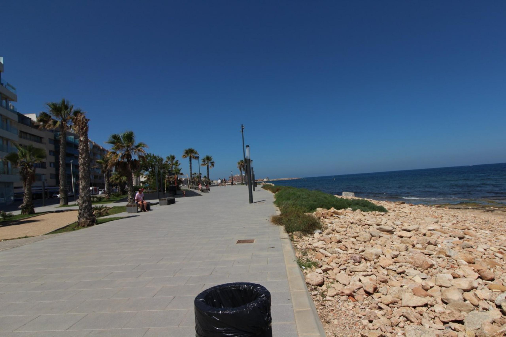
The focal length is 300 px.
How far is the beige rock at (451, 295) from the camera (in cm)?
395.3
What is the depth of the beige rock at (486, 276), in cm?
468.4
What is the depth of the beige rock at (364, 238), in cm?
713.7
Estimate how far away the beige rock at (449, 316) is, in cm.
362.1
